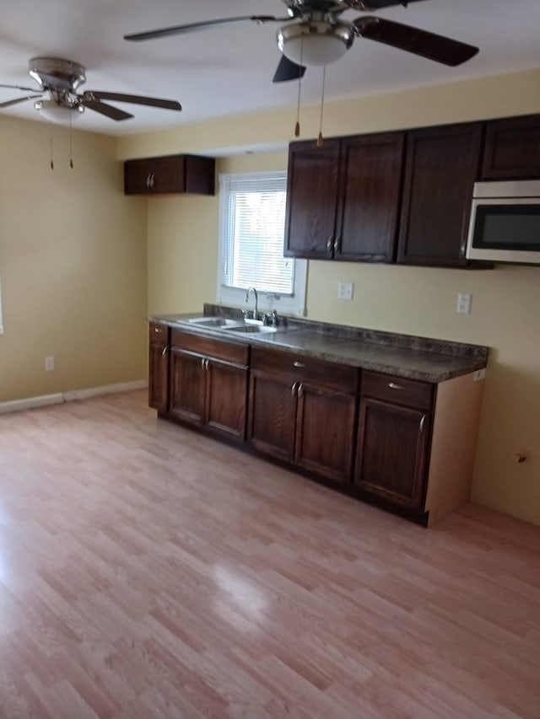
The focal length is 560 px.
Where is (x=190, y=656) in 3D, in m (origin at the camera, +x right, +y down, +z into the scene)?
(-0.30, 1.10, 2.08)

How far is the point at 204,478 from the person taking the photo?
12.0 ft

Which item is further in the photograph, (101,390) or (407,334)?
(101,390)

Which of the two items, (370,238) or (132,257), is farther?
(132,257)

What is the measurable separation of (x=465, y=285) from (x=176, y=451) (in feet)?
7.50

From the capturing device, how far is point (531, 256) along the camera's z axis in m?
2.73

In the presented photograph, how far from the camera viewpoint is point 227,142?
4215mm

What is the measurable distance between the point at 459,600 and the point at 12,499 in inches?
97.6

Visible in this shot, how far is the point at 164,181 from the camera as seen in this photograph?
4863 millimetres

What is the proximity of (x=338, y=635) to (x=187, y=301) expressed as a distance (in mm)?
3674

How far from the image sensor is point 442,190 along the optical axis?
3.10 metres

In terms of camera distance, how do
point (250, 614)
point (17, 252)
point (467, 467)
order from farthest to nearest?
point (17, 252)
point (467, 467)
point (250, 614)

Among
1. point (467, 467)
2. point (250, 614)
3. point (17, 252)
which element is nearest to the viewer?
point (250, 614)

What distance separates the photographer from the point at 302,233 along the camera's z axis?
12.5ft

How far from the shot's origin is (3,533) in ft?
9.47

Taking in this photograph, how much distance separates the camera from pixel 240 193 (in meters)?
4.71

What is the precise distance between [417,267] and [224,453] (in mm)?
1879

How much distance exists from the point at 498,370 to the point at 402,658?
70.0 inches

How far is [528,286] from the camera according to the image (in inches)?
122

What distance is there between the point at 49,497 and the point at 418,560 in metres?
2.11

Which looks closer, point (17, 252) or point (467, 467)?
point (467, 467)

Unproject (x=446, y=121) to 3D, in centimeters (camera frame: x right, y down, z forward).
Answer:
(97, -130, 307)

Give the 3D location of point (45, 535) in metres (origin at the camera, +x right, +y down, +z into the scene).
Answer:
(-1.15, 0.91, 2.88)
